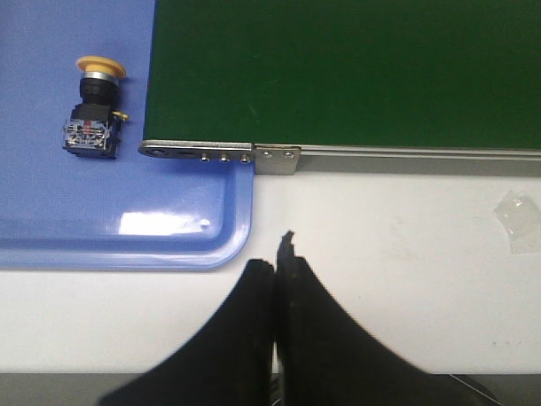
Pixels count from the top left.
Operator: Which is further into the scene, pixel [207, 342] or pixel [4, 261]?
Robot: pixel [4, 261]
Operator: Pixel [196, 316] is how far from the camera in m?
Robot: 0.338 meters
Operator: Estimate the true distance between pixel [4, 261] and pixel [196, 316]. Use m.
Robot: 0.145 meters
Operator: Estimate the distance between the camera and pixel [303, 212]. Use m.
Robot: 0.357 meters
Operator: Quick check: how far is pixel [250, 81] from pixel [303, 212] in m?
Robot: 0.114 meters
Operator: Camera-to-pixel [76, 241] range in m?
Robot: 0.344 meters
Operator: What's the range from the camera to pixel [395, 274] in m?
Robot: 0.349 meters
